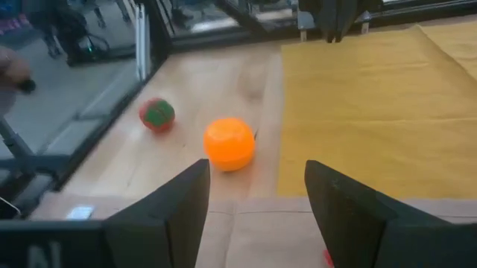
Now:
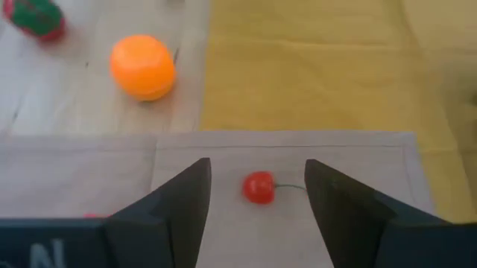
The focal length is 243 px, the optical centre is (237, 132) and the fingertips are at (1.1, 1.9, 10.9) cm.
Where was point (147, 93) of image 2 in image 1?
[230, 161]
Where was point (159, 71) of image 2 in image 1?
[241, 142]
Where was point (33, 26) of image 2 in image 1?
[153, 121]
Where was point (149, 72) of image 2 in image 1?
[233, 143]
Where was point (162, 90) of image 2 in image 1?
[242, 159]
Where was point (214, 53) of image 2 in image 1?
[287, 132]
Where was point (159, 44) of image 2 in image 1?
[243, 123]
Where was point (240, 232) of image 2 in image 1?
out of view
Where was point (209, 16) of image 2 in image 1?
[282, 105]
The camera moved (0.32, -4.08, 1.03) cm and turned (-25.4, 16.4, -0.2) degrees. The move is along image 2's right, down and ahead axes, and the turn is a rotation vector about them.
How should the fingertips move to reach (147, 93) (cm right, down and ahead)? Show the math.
Match in image 1: (230, 161)
Lens distortion: small
With the camera's turn undone = (230, 161) rotated by (25.4, -16.4, 0.2) degrees = (154, 48)
Parallax in y = 48 - 93 = -45 px
Pixels from centre = 48 - 132 = -84 px
Depth = (focal length * move down - pixels from centre * move ahead) / parallax = (243 * (-4.08) - (-84) * 1.03) / (-45) = (-991.44 - (-86.52)) / (-45) = -904.92 / (-45) = 20.1 cm
Right of the camera = (x - centre x) * depth / focal length = (147 - 237) * 20.1 / 243 = -7.4 cm
Down from the camera = (y - centre y) * depth / focal length = (93 - 132) * 20.1 / 243 = -3.2 cm
Offset = (right, down, depth) - fingertips = (-7.4, -3.2, 20.1) - (1.1, 1.9, 10.9) = (-8.5, -5.1, 9.2) cm
Between the fingers? no
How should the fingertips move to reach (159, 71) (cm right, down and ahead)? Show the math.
Match in image 1: (241, 142)
Lens distortion: small
With the camera's turn undone = (241, 142) rotated by (25.4, -16.4, 0.2) degrees = (166, 26)
Parallax in y = 26 - 71 = -45 px
Pixels from centre = 26 - 132 = -106 px
Depth = (focal length * move down - pixels from centre * move ahead) / parallax = (243 * (-4.08) - (-106) * 1.03) / (-45) = (-991.44 - (-109.18)) / (-45) = -882.26 / (-45) = 19.6 cm
Right of the camera = (x - centre x) * depth / focal length = (159 - 237) * 19.6 / 243 = -6.3 cm
Down from the camera = (y - centre y) * depth / focal length = (71 - 132) * 19.6 / 243 = -4.9 cm
Offset = (right, down, depth) - fingertips = (-6.3, -4.9, 19.6) - (1.1, 1.9, 10.9) = (-7.4, -6.8, 8.7) cm
Between the fingers? no
